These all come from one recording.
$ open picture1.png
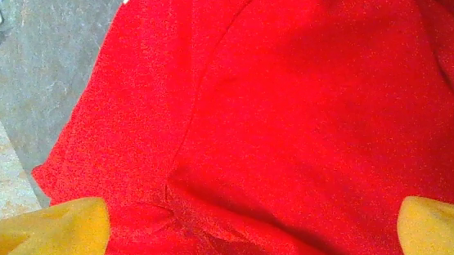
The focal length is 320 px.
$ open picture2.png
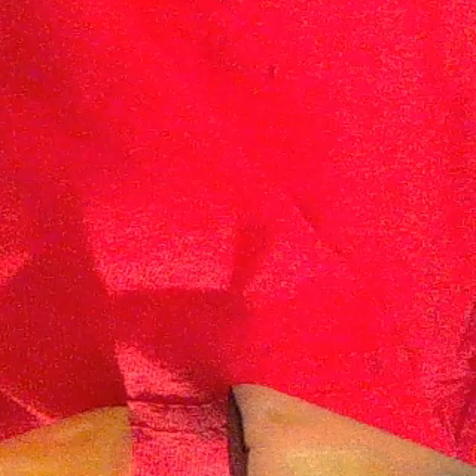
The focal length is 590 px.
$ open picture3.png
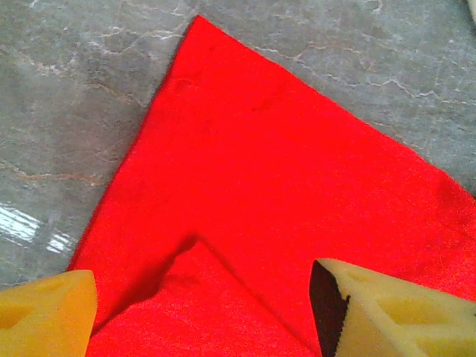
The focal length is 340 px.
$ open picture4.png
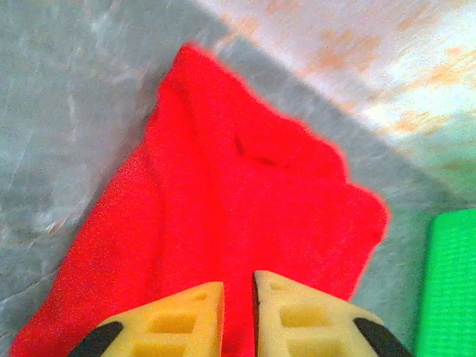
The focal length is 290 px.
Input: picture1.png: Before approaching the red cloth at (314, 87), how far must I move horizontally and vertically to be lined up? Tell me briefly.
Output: 2.3 centimetres right and 2.1 centimetres up.
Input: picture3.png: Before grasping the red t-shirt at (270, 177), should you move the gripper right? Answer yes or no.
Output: yes
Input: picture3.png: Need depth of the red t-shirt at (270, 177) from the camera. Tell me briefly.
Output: Maybe 16.9 centimetres.
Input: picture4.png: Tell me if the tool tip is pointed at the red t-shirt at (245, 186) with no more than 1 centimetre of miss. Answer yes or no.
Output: no
